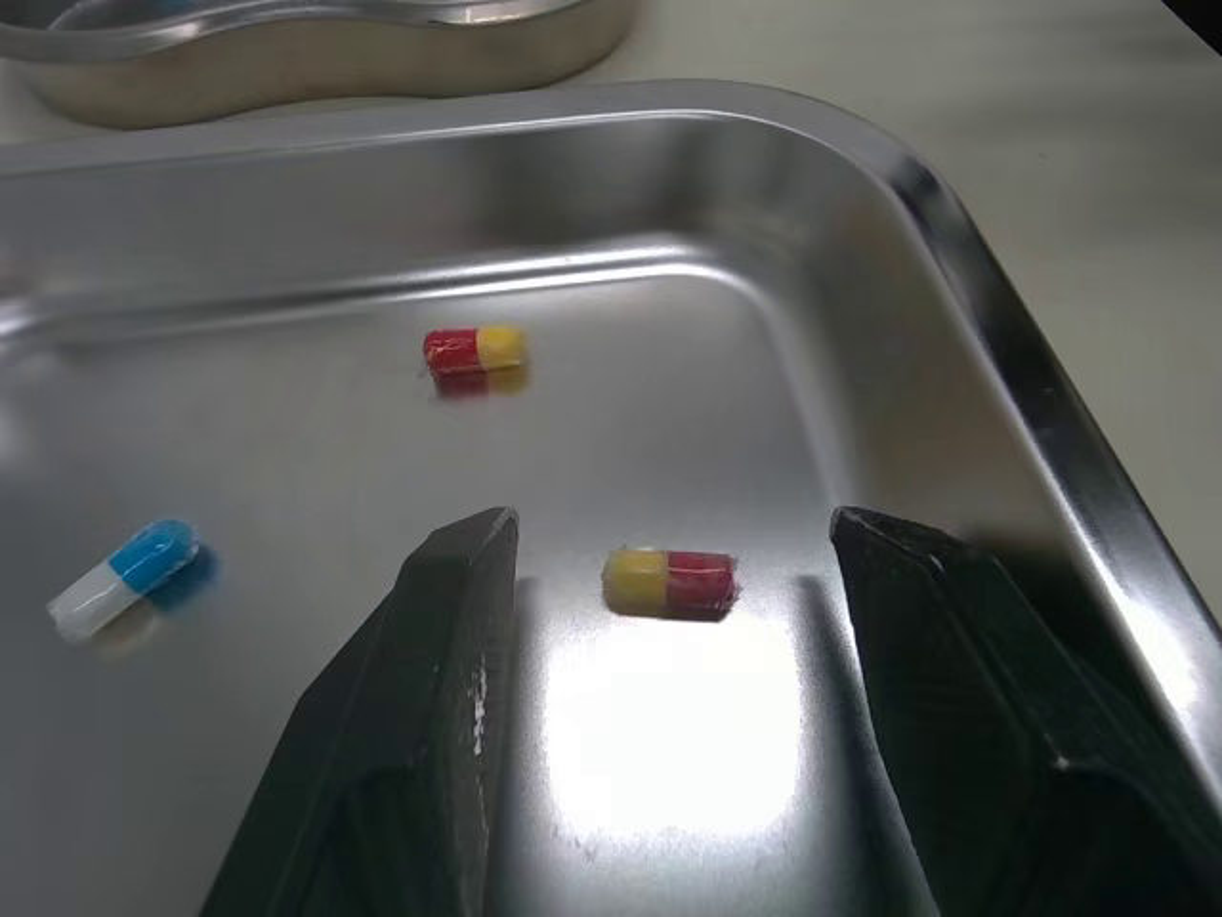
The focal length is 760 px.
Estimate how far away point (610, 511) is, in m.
0.123
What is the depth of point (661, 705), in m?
0.105
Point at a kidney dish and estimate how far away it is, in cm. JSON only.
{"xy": [384, 73], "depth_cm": 18.0}
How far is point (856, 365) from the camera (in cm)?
12.6
